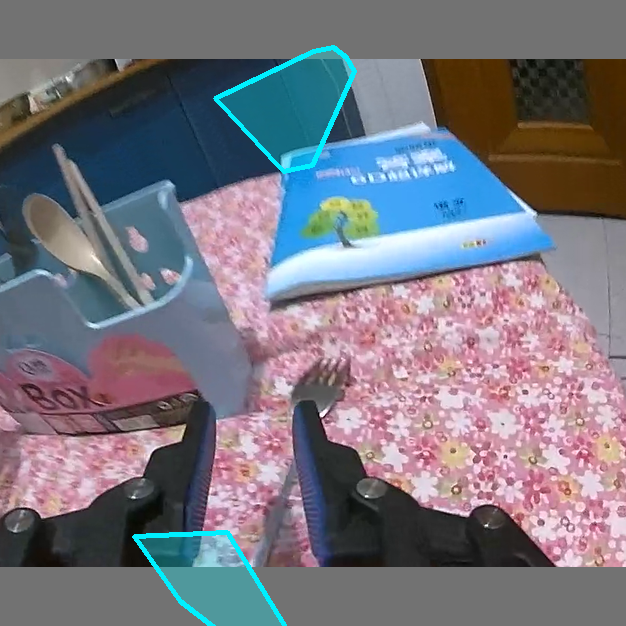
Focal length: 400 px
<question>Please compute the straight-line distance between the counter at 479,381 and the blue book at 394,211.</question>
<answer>Approximately 0.165 meters.</answer>
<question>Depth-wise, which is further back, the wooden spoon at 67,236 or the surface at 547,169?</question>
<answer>The surface at 547,169.</answer>
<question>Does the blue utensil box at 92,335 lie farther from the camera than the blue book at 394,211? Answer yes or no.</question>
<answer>No.</answer>
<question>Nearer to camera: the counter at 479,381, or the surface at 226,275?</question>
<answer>The counter at 479,381.</answer>
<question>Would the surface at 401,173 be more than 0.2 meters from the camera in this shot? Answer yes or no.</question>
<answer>Yes.</answer>
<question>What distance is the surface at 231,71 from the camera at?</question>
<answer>Approximately 0.861 meters.</answer>
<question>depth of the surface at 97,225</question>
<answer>Approximately 0.194 meters.</answer>
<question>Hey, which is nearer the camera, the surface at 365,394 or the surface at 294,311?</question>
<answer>The surface at 365,394.</answer>
